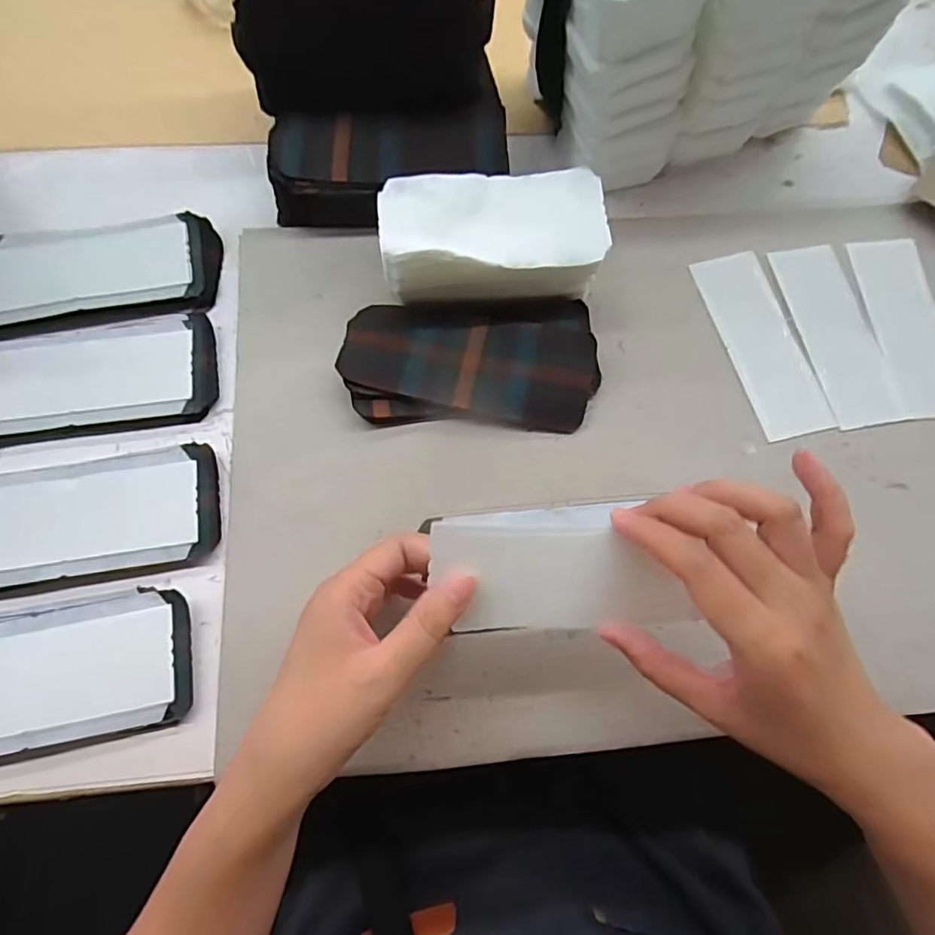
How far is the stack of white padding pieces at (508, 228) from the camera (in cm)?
38.7
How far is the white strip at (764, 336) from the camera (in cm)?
40.3
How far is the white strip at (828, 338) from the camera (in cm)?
40.8
